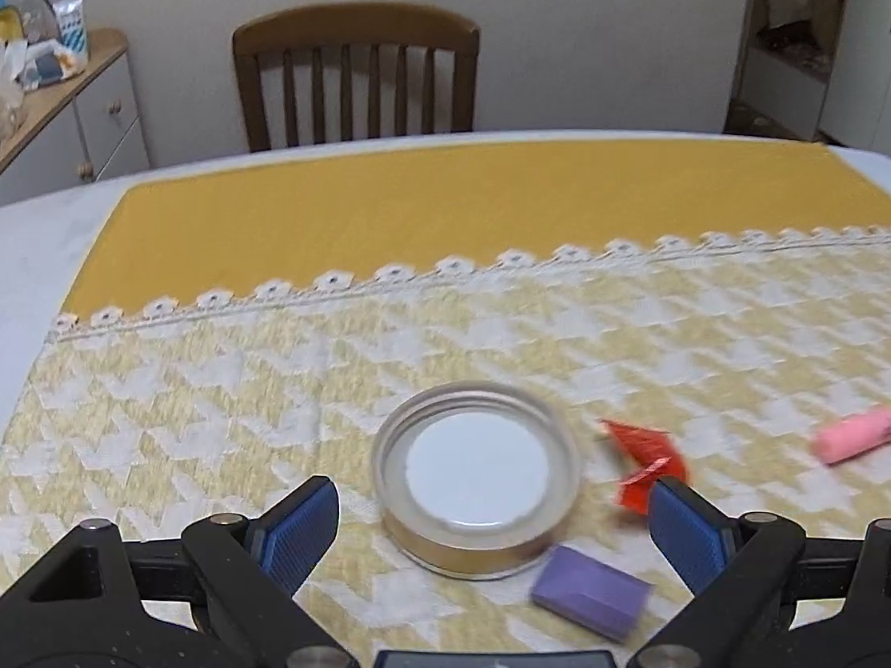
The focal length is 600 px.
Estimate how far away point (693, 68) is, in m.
1.20
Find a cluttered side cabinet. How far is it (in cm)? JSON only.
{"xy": [45, 106], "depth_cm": 57.1}
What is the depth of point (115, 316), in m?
0.30
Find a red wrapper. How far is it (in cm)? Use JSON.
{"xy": [641, 462], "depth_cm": 22.7}
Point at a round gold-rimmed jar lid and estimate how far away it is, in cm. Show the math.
Pixel: (475, 487)
Edges: (373, 484), (580, 477)
Size in the image = sqrt((580 - 373)^2 + (484 - 477)^2) = 207 px
Physical size ≈ 7.3 cm
Depth = focal length * physical size / size in the image = 600 * 7.3 / 207 = 21.2 cm
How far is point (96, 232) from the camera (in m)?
0.37
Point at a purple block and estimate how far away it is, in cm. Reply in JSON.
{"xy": [591, 591], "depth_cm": 18.4}
